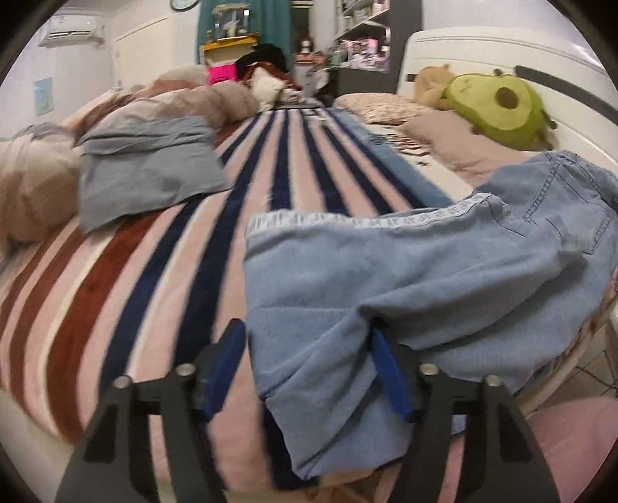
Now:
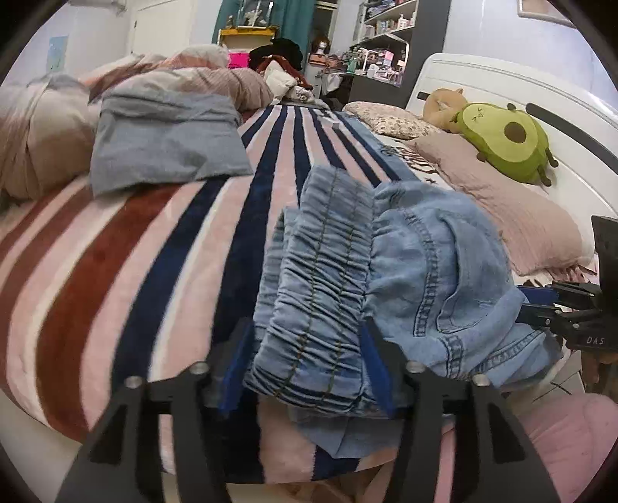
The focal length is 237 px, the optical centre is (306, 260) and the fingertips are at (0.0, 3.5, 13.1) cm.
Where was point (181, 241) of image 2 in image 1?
[157, 266]
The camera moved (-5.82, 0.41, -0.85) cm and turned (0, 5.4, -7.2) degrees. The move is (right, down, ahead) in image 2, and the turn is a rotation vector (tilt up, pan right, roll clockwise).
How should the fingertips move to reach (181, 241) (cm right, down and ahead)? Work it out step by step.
Same point in image 1: (157, 266)
Lens distortion: too large to triangulate
Estimated depth: about 21.7 cm
Right of the camera: about -12.8 cm
Down from the camera: about -1.9 cm
From the fingertips = (right, down, depth) - fingertips = (-12.8, -1.9, 21.7) - (0.0, 3.5, 13.1) = (-12.8, -5.4, 8.6) cm
Between the fingers? no
